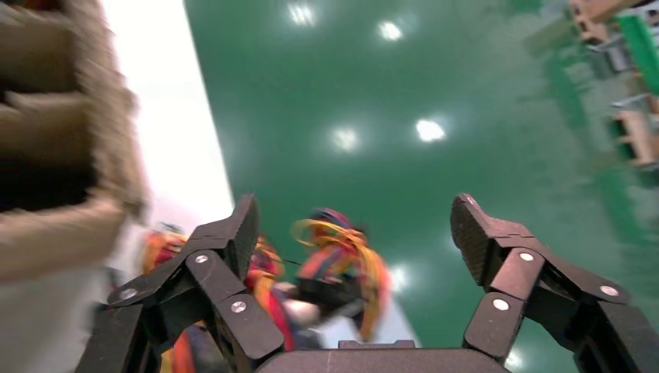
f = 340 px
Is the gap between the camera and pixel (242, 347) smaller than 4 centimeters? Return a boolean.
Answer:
False
